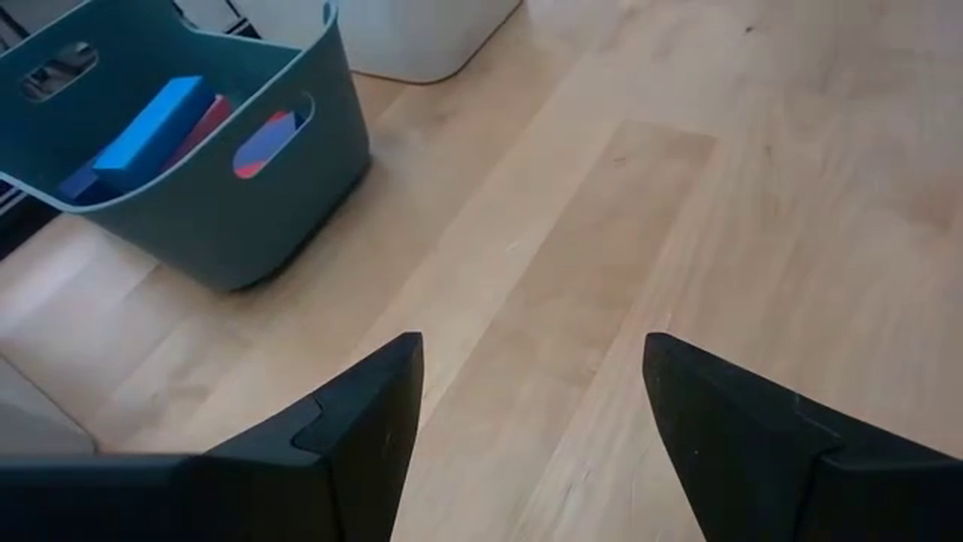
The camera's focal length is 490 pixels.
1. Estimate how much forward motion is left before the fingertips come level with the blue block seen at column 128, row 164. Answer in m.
0.149 m along the approach axis.
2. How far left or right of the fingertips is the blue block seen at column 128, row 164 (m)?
Close to 0.190 m left.
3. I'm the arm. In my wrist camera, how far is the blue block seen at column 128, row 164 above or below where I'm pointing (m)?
Target offset 0.025 m up.
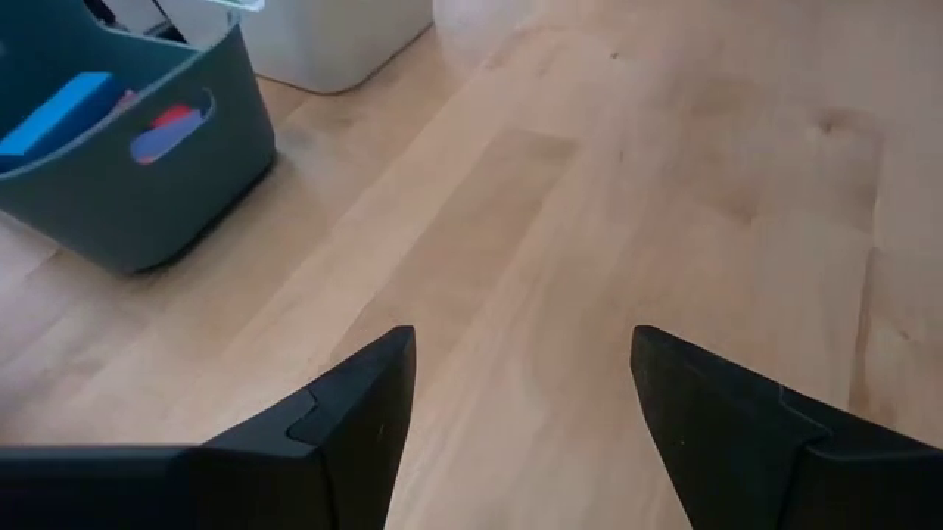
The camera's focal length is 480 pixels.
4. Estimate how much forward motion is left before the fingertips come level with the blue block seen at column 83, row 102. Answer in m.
0.189 m along the approach axis.
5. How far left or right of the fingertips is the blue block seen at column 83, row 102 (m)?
Close to 0.235 m left.
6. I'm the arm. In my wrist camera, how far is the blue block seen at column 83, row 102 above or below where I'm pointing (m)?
Target offset 0.054 m up.
